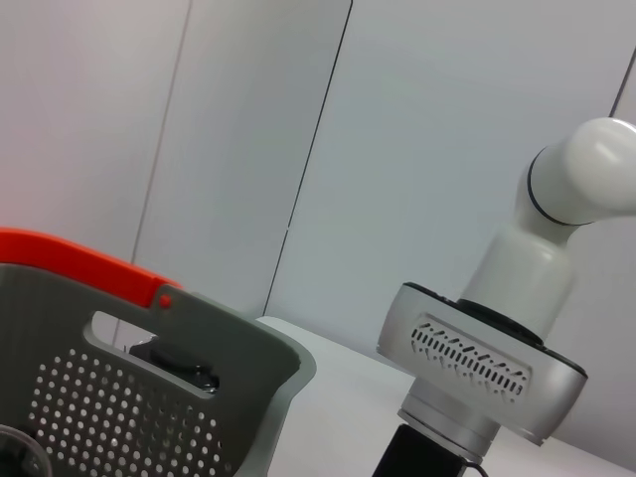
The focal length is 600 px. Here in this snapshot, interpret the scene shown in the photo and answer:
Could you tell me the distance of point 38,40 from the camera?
42.6cm

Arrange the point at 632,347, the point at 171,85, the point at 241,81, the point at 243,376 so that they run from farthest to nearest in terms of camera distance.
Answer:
the point at 632,347 → the point at 241,81 → the point at 171,85 → the point at 243,376

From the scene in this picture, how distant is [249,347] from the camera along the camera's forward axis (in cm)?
39.1

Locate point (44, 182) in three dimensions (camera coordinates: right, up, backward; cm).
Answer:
(-20.8, 4.7, -47.6)

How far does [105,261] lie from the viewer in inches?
16.78

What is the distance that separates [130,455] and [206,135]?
35.0cm

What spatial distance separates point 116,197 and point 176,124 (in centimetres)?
9.8

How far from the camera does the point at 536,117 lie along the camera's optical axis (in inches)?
31.26

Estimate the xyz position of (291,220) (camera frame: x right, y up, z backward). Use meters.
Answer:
(-0.031, 0.035, -0.940)

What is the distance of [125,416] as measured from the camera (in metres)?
0.432

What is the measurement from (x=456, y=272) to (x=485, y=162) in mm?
159

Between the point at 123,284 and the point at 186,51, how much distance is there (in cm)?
26.1

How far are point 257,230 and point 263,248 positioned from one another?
5.1cm

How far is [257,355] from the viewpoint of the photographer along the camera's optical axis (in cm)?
38.8

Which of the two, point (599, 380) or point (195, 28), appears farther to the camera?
point (599, 380)

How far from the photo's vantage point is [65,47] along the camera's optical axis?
0.448 metres

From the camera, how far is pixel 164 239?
0.654 meters

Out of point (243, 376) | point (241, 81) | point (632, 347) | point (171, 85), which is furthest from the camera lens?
point (632, 347)

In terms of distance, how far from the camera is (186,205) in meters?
0.669

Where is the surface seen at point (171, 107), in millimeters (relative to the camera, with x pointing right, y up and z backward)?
(-135, 130, -587)

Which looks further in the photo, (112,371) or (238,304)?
(238,304)

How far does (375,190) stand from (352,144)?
7.5 cm

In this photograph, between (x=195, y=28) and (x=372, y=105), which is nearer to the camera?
(x=195, y=28)
